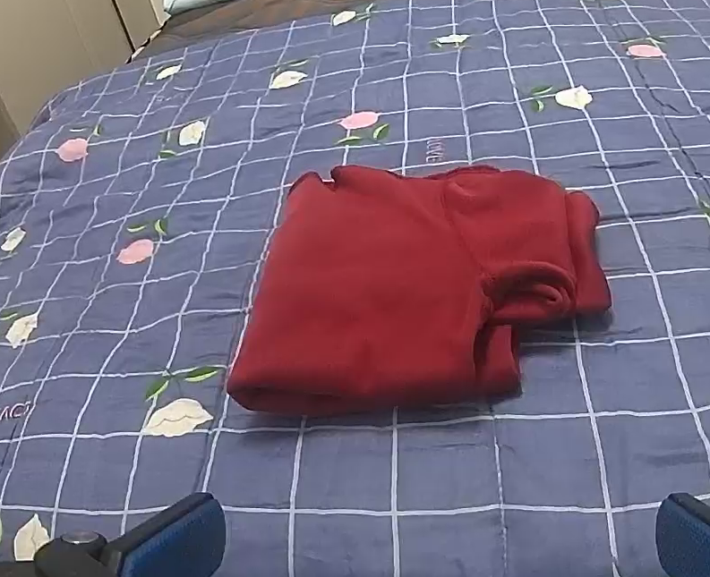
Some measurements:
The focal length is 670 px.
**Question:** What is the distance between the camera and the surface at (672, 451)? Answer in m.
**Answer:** 0.385 m.

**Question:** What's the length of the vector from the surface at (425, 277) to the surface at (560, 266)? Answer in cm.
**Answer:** 9.9 cm.

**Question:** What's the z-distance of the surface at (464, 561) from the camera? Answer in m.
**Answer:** 0.384 m.

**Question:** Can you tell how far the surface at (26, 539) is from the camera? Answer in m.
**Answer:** 0.471 m.

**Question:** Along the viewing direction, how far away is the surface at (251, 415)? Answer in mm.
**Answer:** 508 mm.

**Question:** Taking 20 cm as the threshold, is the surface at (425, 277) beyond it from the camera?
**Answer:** Yes.

